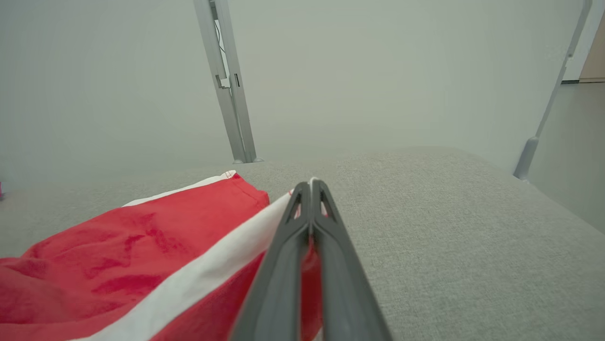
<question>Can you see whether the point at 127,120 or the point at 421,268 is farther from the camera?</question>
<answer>the point at 127,120</answer>
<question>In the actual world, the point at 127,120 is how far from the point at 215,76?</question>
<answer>311 millimetres</answer>
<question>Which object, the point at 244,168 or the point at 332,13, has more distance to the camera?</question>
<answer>the point at 332,13</answer>
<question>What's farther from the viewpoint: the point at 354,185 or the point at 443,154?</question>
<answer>the point at 443,154</answer>
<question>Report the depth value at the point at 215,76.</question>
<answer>651 millimetres</answer>
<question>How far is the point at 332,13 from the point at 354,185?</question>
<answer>484 millimetres</answer>
